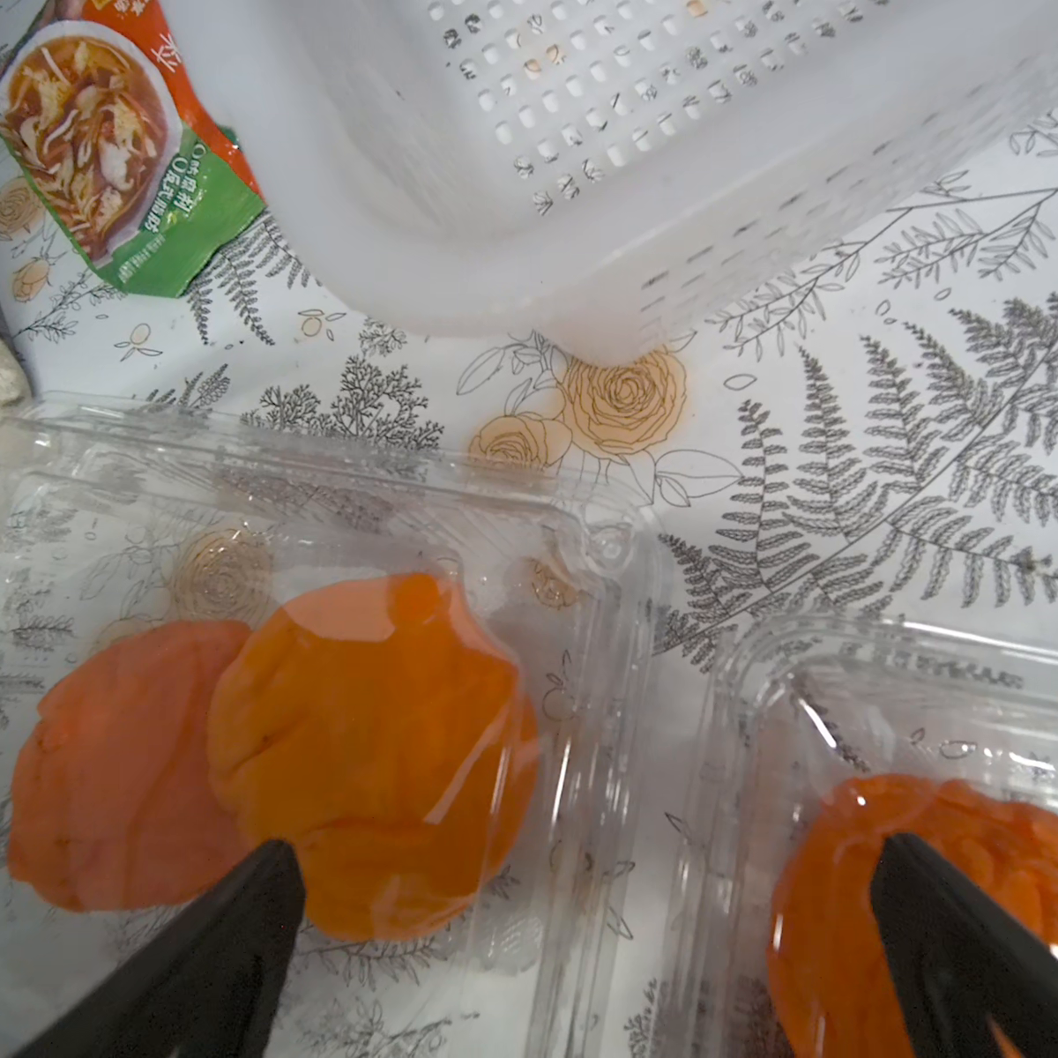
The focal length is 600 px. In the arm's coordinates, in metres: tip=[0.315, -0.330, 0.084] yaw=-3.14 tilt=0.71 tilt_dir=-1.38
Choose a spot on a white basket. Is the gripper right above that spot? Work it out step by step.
White basket: pixel (562, 167)
Where the gripper would land: (621, 783)
Error right in the picture ≈ -0.017 m
Error up in the picture ≈ 0.183 m
Picture right, in the arm's axes = (cos(yaw), sin(yaw)) = (cos(-3.14), sin(-3.14)) = (-1.000, -0.002)
Picture up, in the arm's axes = (-sin(yaw), cos(yaw)) = (0.002, -1.000)
Move = error right · picture right + error up · picture up = -0.017 · (-1.000, -0.002) + 0.183 · (0.002, -1.000) = (0.017, -0.183) m
Goal = tip + move = (0.315, -0.330) + (0.017, -0.183) = (0.332, -0.513) m
Length of the move = √(0.017² + (-0.183)²) = 0.184 m
Lined up (within 0.02 m)? 0.184 ≥ 0.02, so no
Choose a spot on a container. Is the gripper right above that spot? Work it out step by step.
Container: pixel (63, 548)
Where the gripper would land: (621, 783)
Error right in the picture ≈ -0.201 m
Error up in the picture ≈ 0.068 m
Picture right, in the arm's axes = (cos(yaw), sin(yaw)) = (cos(-3.14), sin(-3.14)) = (-1.000, -0.002)
Picture up, in the arm's axes = (-sin(yaw), cos(yaw)) = (0.002, -1.000)
Move = error right · picture right + error up · picture up = -0.201 · (-1.000, -0.002) + 0.068 · (0.002, -1.000) = (0.201, -0.068) m
Goal = tip + move = (0.315, -0.330) + (0.201, -0.068) = (0.516, -0.398) m
Length of the move = √(0.201² + (-0.068)²) = 0.212 m
Lined up (within 0.02 m)? 0.212 ≥ 0.02, so no
